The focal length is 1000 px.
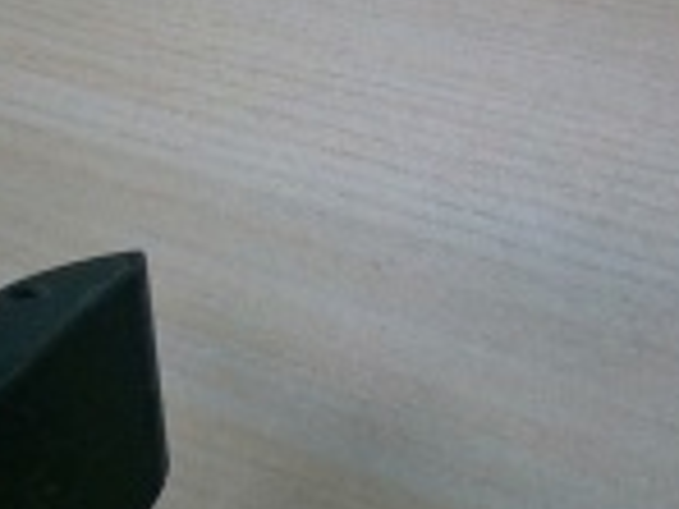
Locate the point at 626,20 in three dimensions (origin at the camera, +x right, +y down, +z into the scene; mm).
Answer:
(39, -32, 131)

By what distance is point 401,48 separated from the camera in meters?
0.140

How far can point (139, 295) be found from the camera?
82 mm

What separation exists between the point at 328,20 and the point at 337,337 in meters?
0.051

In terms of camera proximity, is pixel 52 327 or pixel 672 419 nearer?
pixel 52 327

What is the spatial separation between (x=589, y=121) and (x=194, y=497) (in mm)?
65

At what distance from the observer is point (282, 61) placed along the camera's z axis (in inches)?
5.71

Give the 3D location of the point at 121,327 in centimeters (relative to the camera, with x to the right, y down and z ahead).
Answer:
(-1.6, 0.5, 8.0)

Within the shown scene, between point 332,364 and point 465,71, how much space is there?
45mm

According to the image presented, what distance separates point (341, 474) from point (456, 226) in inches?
1.28

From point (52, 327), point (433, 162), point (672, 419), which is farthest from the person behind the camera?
point (433, 162)

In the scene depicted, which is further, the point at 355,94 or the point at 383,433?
the point at 355,94

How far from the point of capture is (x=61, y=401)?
2.90 inches

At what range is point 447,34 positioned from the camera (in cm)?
13.9

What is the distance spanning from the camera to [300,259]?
0.127 meters

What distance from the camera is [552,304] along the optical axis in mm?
114

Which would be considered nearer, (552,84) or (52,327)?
(52,327)

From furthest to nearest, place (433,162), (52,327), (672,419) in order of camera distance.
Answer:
(433,162) → (672,419) → (52,327)

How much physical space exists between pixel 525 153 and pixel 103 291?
64 mm

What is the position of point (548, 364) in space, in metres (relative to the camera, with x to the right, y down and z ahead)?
(0.023, 0.012, 0.110)

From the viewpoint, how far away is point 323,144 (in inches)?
5.33

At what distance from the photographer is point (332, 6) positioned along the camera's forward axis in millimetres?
147

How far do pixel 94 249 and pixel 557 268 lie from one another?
60 millimetres
